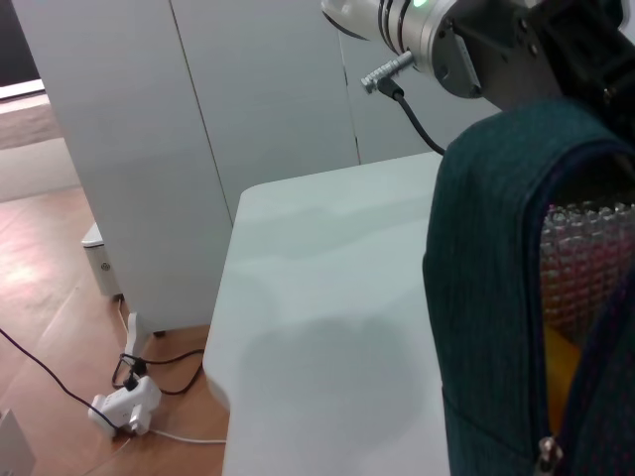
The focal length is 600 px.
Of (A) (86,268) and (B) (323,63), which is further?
(A) (86,268)

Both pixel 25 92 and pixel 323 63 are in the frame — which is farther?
pixel 25 92

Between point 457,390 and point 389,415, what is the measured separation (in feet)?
0.463

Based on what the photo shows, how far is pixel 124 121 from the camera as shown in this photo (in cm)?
154.3

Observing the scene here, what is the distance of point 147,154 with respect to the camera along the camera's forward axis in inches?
62.31

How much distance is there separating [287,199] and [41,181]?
365.0cm

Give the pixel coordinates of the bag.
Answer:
(496, 298)

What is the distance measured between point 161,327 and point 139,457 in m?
0.465

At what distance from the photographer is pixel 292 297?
0.479m

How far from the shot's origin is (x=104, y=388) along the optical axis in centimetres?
179.2

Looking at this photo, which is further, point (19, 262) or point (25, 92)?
point (25, 92)

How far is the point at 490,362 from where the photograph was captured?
191mm

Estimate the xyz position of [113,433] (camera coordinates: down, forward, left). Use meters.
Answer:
(0.505, 1.580, 0.549)

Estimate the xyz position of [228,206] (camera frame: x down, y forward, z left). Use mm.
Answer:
(-92, 1643, 262)

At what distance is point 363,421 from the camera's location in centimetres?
33.9

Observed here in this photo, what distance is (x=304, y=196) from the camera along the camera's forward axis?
2.239 ft

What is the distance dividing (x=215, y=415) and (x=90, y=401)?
0.424m

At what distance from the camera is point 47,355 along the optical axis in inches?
79.43
